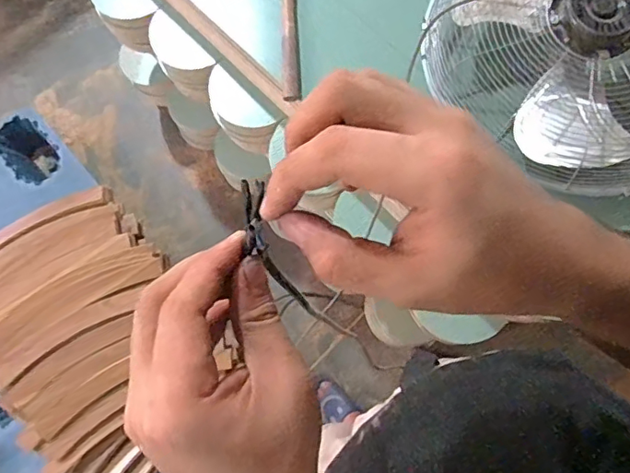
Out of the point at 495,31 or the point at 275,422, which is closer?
the point at 275,422

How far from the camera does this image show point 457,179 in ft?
0.67

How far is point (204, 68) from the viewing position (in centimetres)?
113.1

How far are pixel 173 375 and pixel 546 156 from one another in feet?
2.38

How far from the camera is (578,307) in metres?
0.27

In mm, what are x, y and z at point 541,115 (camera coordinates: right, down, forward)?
(360, -192, 797)

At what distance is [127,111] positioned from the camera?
1.72 m

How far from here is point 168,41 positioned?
111.8 centimetres

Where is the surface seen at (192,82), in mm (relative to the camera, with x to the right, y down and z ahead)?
(-263, -341, 1154)

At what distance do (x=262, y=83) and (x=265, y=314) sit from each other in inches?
30.34

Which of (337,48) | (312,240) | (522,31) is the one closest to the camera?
(312,240)

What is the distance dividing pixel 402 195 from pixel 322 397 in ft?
4.29

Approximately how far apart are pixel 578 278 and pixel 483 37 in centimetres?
71.5

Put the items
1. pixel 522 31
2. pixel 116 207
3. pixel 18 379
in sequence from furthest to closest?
pixel 116 207 > pixel 18 379 > pixel 522 31

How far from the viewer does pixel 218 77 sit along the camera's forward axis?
1080 mm

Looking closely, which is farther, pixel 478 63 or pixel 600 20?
pixel 478 63

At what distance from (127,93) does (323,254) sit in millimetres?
1688

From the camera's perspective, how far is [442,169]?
20.2 centimetres

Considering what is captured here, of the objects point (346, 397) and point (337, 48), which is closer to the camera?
point (337, 48)

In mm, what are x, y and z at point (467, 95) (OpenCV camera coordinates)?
(270, -249, 890)

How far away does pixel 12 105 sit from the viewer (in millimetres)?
1751

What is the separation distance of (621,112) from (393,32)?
40.6 centimetres

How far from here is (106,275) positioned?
1.36 metres
